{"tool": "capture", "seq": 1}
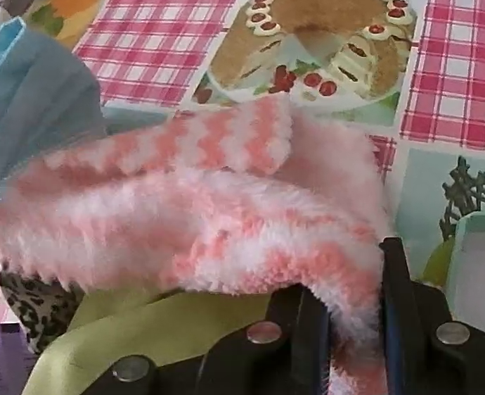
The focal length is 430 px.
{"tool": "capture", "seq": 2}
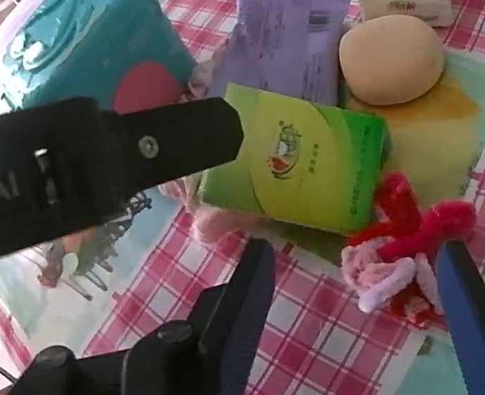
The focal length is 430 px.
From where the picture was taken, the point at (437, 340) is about 0.142 m away.
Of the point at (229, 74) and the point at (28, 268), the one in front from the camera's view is the point at (229, 74).
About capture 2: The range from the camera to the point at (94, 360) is 0.086 m.
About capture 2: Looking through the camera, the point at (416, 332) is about 0.147 m away.
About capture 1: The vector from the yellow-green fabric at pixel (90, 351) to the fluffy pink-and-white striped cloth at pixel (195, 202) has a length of 0.074 m.
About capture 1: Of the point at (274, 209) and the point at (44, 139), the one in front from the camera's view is the point at (274, 209).
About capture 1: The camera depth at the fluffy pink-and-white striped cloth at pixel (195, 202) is 0.124 m.
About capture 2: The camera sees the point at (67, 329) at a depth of 0.209 m.
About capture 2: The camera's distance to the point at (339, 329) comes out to 0.160 m.
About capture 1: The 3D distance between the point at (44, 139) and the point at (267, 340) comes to 0.135 m.
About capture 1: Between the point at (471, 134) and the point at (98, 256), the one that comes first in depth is the point at (98, 256).
